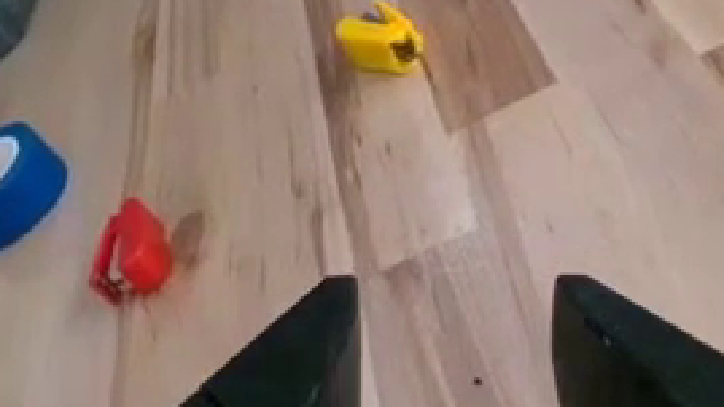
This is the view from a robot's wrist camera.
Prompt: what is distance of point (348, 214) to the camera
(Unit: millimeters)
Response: Roughly 310 millimeters.

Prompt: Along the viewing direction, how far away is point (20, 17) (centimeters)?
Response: Looks like 57.2 centimeters.

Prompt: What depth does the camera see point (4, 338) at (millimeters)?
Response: The camera is 354 millimeters from point (4, 338).

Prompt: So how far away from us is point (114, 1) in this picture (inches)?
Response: About 21.5 inches.

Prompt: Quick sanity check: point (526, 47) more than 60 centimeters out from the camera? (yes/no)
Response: No

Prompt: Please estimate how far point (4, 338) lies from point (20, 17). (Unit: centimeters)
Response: Just about 29.2 centimeters.

